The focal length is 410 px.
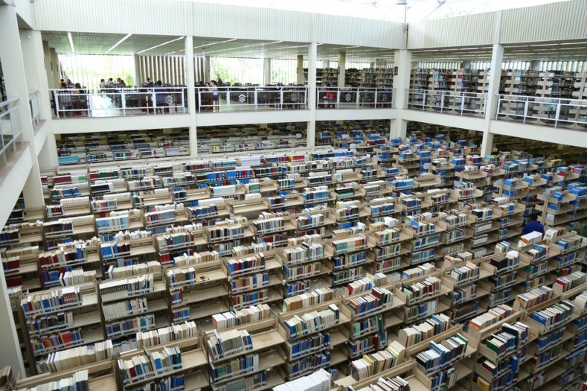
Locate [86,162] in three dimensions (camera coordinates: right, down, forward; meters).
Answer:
(-6.27, -0.99, 12.48)

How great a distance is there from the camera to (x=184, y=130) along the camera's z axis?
1719 cm

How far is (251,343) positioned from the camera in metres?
4.99

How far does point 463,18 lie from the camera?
14612 millimetres

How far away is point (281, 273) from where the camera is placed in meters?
7.16

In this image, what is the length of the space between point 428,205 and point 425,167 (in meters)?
3.39

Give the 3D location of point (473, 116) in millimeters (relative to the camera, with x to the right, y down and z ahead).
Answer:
(6385, -2797, 14618)

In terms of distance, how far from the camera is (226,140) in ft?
49.0

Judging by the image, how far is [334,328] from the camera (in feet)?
19.7

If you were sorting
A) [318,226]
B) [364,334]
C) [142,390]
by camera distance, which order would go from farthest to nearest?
1. [318,226]
2. [364,334]
3. [142,390]

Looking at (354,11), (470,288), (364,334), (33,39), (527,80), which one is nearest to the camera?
(364,334)

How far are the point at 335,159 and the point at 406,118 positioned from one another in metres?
6.59

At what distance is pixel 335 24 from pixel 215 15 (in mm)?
4646

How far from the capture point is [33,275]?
6.78 metres

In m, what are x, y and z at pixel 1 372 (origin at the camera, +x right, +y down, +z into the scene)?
(-2.97, 1.79, 4.18)

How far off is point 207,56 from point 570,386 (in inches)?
912

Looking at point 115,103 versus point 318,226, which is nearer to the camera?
point 318,226

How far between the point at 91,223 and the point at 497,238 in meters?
8.82

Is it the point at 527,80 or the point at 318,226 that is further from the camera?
the point at 527,80

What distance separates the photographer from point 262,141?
1499 cm

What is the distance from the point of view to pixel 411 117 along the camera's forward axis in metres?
17.2

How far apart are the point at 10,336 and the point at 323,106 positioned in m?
13.1

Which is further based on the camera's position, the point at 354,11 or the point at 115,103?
the point at 354,11
